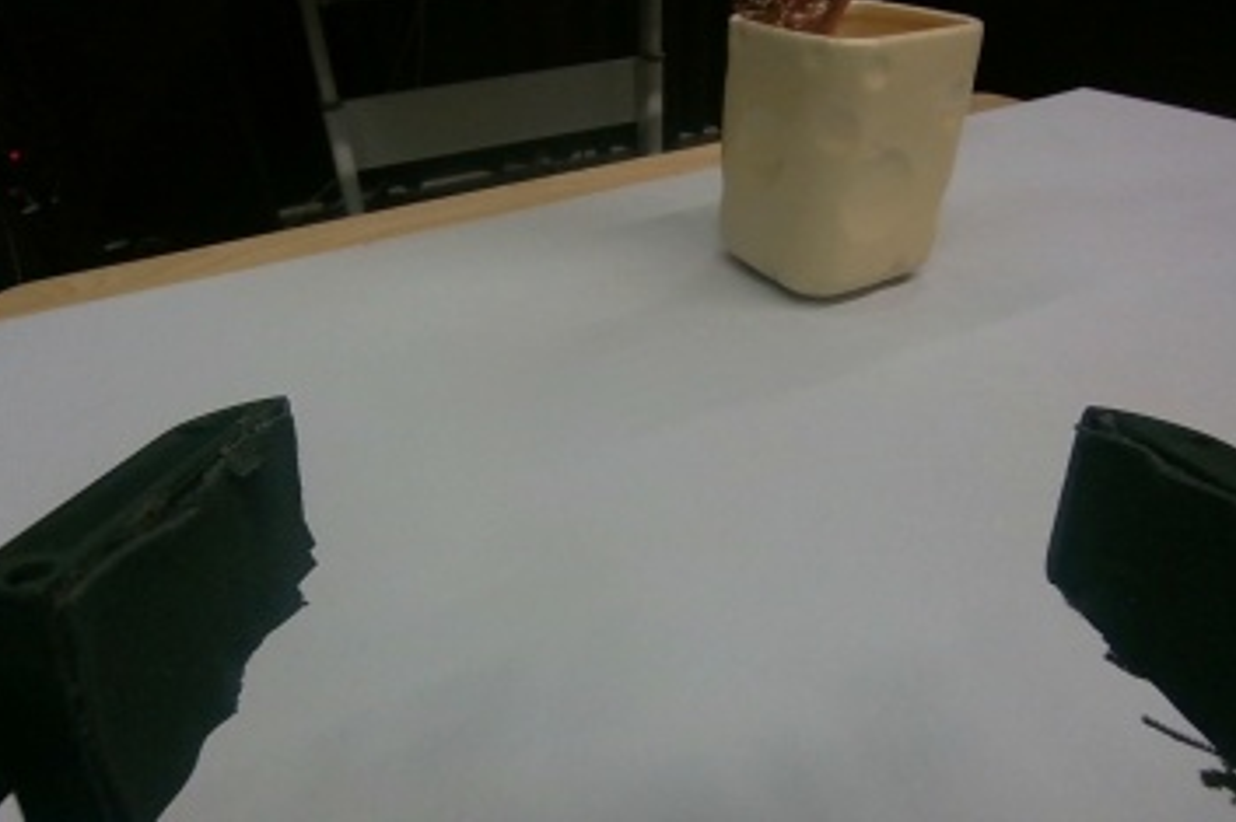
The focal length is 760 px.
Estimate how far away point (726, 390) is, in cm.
29.2
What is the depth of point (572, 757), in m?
0.17
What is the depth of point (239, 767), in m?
0.17
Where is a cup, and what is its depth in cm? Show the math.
Pixel: (842, 145)
Endpoints: (722, 129), (952, 152)
Apparent span = √((952 - 722)² + (152 - 129)²) = 231 px
True span ≈ 9.8 cm
Depth = focal length × true span / apparent span = 760 × 9.8 / 231 = 32.2 cm
